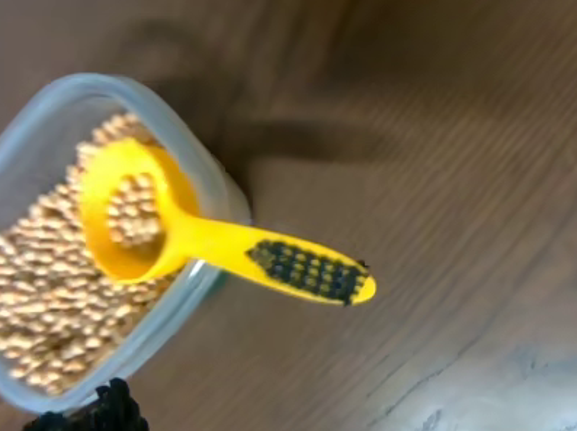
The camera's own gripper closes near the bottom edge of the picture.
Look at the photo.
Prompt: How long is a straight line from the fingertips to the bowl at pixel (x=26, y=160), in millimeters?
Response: 224

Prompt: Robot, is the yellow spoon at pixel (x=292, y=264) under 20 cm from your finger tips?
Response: Yep.

